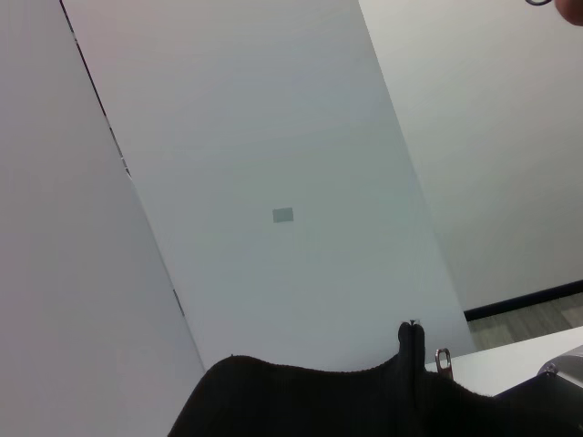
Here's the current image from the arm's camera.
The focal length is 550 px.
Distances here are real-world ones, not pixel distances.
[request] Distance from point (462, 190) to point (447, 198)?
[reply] about 0.2 feet
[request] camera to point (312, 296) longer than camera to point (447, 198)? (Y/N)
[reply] N
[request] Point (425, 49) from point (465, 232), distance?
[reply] about 2.8 feet
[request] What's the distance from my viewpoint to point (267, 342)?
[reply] about 2.8 feet
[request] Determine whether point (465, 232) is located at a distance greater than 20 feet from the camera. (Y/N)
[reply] N
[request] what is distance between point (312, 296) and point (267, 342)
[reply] about 0.3 feet
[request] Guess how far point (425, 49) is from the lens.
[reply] about 7.8 feet
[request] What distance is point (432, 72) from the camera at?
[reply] about 7.9 feet
